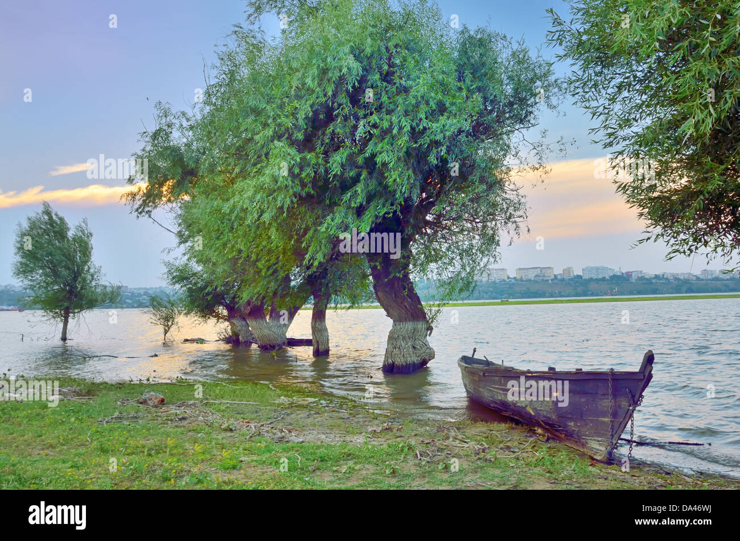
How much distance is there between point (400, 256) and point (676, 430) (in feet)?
34.6

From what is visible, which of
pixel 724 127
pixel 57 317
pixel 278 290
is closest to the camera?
pixel 724 127

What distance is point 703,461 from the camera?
11.4 meters

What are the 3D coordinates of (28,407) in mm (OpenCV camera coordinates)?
(-8995, 3595, 13203)

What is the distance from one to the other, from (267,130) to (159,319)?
119 ft

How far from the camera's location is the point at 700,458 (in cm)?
1163

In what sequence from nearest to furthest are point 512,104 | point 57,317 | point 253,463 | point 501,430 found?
point 253,463 → point 501,430 → point 512,104 → point 57,317

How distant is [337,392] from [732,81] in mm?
15172

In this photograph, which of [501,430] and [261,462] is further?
[501,430]

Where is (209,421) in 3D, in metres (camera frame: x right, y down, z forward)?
(-3.85, 3.63, 12.07)

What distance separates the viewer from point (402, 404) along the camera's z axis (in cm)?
1648

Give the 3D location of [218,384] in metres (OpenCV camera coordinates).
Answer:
(-5.94, 4.50, 19.73)

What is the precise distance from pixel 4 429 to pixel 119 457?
4.32 m

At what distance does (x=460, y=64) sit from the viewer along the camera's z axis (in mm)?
18547

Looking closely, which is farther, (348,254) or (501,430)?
(348,254)

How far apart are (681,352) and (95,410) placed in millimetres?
32854

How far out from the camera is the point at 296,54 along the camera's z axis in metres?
16.8

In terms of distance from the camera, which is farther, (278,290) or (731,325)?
(731,325)

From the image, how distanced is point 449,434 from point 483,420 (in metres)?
2.78

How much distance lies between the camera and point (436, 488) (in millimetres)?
7562

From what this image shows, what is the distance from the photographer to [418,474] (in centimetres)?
822

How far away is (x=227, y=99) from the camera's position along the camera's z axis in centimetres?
2038

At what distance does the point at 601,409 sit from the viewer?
10.5 metres
